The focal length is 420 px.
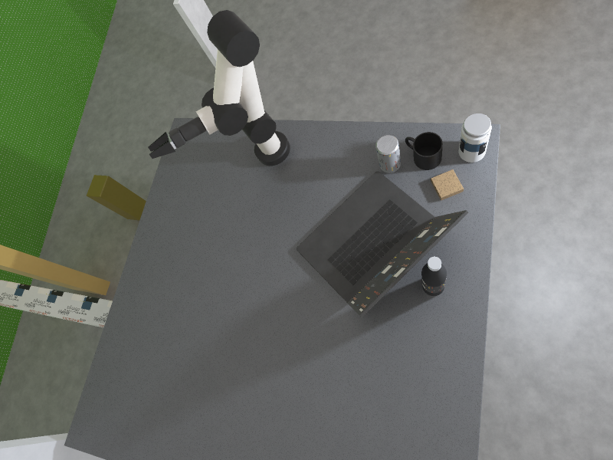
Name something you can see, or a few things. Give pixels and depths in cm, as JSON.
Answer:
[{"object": "bottle", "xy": [434, 277], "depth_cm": 100.5}, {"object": "laptop", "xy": [373, 241], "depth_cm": 123.9}, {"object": "mug", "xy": [426, 148], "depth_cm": 130.8}, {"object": "box", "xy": [447, 185], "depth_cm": 123.2}]

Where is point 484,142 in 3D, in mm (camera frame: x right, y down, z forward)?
(492, -242, 1158)

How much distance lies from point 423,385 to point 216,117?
2.919 ft

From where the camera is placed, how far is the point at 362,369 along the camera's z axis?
113.8 centimetres

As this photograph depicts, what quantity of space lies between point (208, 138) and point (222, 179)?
0.642ft

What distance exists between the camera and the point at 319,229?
4.262 ft

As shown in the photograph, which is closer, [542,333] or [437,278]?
[437,278]

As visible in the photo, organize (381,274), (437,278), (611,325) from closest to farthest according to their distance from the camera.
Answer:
1. (437,278)
2. (381,274)
3. (611,325)

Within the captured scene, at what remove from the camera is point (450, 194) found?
1.22 metres

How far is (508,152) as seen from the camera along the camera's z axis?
6.731 ft

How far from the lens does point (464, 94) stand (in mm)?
2221

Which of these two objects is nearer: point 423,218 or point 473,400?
point 473,400

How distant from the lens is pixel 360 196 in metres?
1.30

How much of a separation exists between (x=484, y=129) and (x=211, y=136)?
93.7cm

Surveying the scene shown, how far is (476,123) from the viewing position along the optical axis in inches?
44.67

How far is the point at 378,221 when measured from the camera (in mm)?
1259

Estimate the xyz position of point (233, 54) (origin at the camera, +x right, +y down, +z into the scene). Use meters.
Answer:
(-0.177, -0.424, 1.015)

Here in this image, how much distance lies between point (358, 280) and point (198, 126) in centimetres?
62.5
